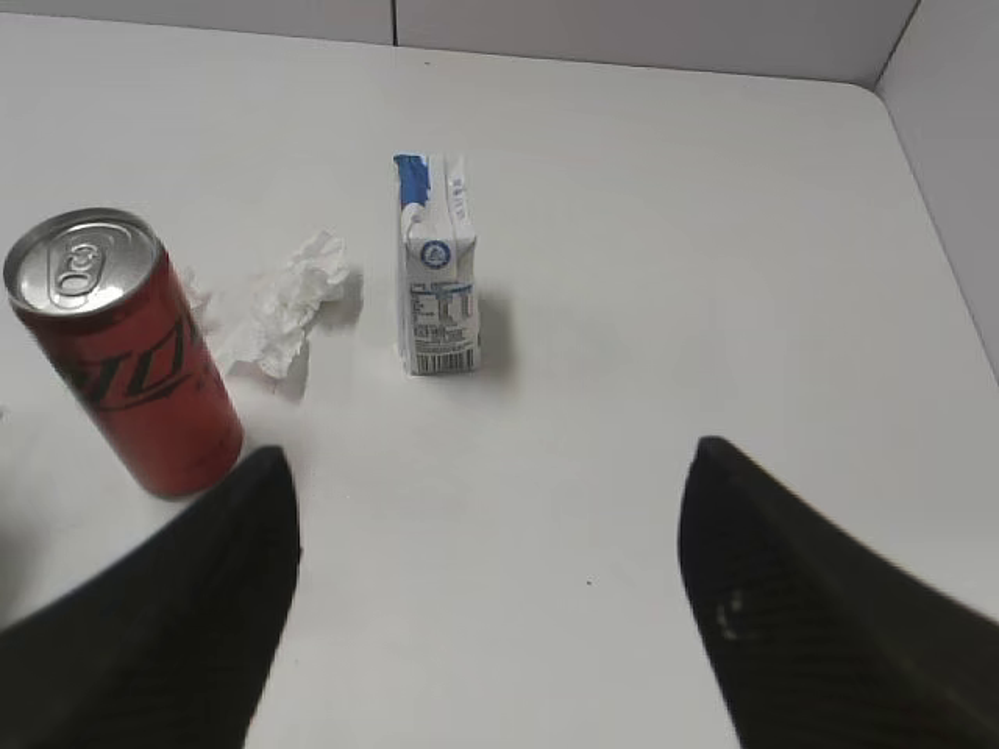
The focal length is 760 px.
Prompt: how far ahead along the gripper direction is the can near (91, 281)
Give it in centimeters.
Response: Roughly 16.1 centimeters ahead of the tips.

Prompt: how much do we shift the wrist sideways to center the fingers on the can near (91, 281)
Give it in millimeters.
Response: Approximately 139 millimeters left.

